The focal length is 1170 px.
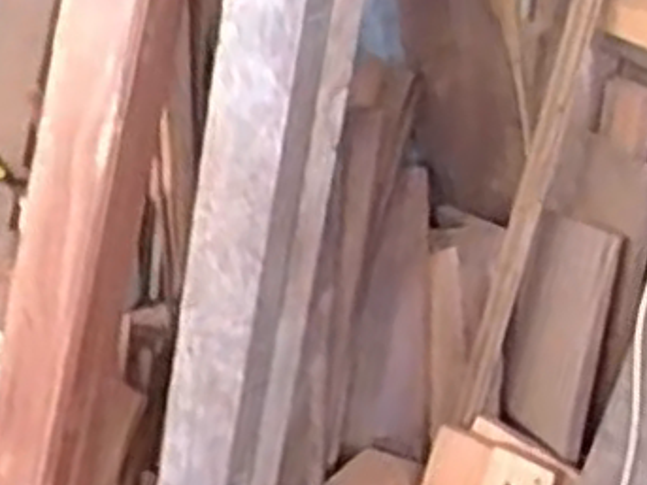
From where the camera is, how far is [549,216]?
1770mm

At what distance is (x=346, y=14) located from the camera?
1.444 meters

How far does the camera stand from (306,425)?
1.795 m

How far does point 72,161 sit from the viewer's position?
1591 millimetres

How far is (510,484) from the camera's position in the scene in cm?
166.0

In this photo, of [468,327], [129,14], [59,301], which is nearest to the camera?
[129,14]

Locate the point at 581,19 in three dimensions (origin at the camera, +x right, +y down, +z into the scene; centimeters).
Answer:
(37.2, -32.1, 168.2)

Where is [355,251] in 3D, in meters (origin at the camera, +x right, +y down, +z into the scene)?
(0.053, 0.016, 1.913)

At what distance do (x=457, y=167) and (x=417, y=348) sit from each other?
0.326 metres

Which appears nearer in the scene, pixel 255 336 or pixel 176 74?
pixel 255 336

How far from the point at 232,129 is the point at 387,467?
608 mm

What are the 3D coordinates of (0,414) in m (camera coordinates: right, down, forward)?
(-0.472, 0.255, 1.782)

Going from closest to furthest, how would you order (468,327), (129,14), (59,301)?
1. (129,14)
2. (59,301)
3. (468,327)

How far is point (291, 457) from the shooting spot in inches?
69.74

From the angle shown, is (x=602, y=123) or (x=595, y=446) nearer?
(x=595, y=446)

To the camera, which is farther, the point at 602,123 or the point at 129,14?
the point at 602,123

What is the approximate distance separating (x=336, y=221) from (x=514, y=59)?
0.379 metres

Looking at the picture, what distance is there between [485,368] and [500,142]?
369 millimetres

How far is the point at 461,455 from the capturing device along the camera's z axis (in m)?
1.713

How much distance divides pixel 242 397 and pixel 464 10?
0.690 metres

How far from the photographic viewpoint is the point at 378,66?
1.896m

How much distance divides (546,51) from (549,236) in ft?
0.896

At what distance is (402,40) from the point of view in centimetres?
197.0
